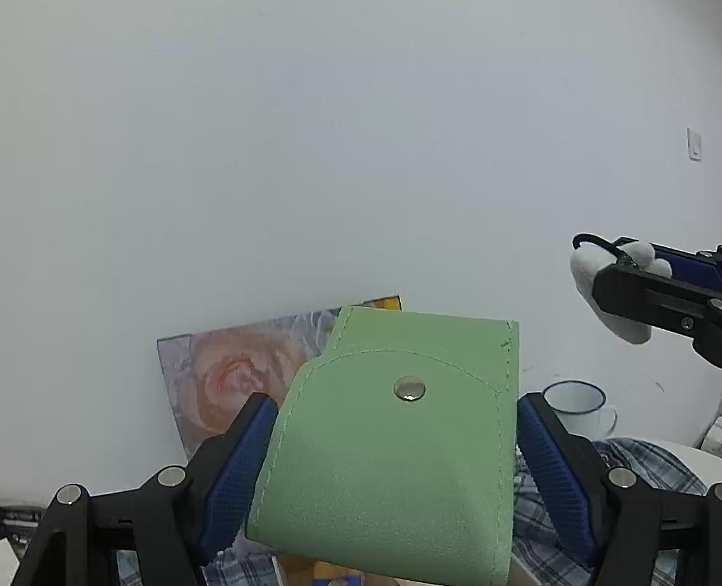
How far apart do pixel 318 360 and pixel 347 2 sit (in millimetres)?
497

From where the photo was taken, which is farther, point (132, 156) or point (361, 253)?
point (361, 253)

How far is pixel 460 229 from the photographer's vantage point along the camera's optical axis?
52.2 cm

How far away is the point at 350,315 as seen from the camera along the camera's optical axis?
144mm

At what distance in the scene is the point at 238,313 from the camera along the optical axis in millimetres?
443

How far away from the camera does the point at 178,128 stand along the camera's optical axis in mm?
385

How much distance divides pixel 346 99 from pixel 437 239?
0.219 metres

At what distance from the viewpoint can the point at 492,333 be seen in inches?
5.23

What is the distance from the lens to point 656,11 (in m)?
0.623

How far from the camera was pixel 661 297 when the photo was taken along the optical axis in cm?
10.7

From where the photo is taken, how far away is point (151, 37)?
1.142ft

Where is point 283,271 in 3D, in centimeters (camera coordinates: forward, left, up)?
(45.4, 9.1, 2.6)

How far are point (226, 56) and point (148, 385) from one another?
402 mm

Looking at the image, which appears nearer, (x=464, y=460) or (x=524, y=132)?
(x=464, y=460)

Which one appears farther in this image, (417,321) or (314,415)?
(417,321)

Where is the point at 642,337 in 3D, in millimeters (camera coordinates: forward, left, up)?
(124, -109, -18)

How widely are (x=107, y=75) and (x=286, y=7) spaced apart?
0.236m

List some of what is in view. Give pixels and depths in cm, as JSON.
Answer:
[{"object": "green soft pouch", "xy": [392, 456], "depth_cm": 9.9}, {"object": "white enamel mug", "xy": [578, 406], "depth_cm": 53.7}, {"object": "plaid cloth", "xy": [666, 471], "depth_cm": 38.7}]
